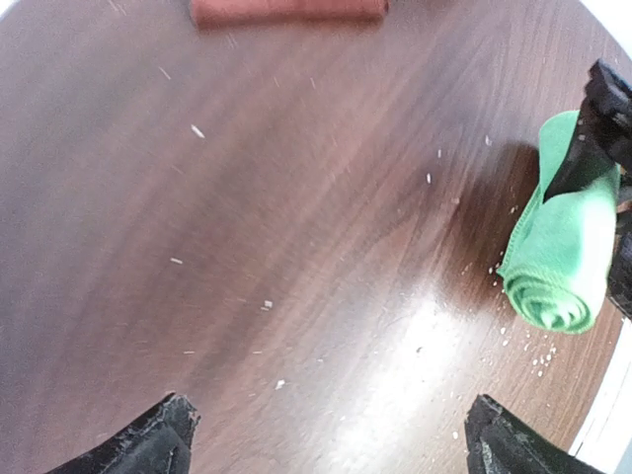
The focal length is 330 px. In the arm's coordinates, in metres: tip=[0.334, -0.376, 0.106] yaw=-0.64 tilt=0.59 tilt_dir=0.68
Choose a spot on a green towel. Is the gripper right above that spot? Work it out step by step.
Green towel: pixel (558, 257)
Where the gripper would land: (300, 360)
Offset right in the image ≈ 0.130 m
Offset up in the image ≈ 0.055 m
Image right, in the arm's axes = (cos(yaw), sin(yaw)) = (cos(-0.64), sin(-0.64)) = (0.802, -0.597)
Image up, in the arm's axes = (-sin(yaw), cos(yaw)) = (0.597, 0.802)
Move = offset right × image right + offset up × image up = 0.130 × (0.802, -0.597) + 0.055 × (0.597, 0.802) = (0.137, -0.033) m
Goal = tip + move = (0.334, -0.376) + (0.137, -0.033) = (0.471, -0.409) m
Length of the move = √(0.137² + (-0.033)²) = 0.141 m
Lined up (within 0.02 m)? 0.141 ≥ 0.02, so no
